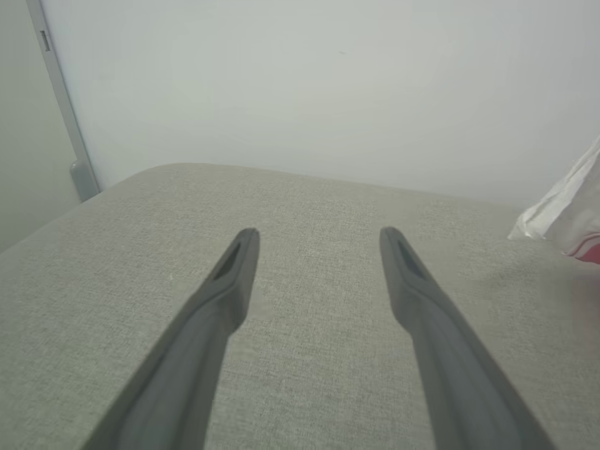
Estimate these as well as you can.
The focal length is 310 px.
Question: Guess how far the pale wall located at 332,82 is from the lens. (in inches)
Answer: Close to 21.3 in.

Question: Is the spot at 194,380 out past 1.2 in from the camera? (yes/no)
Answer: yes

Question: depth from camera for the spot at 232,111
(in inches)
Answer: The camera is 24.5 in from the spot at 232,111.

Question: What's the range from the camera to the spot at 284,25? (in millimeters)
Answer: Roughly 513 mm from the viewpoint.

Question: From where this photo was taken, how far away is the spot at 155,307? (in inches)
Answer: Somewhere near 9.7 in.

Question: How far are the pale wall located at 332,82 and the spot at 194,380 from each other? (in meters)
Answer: I get 0.563 m.

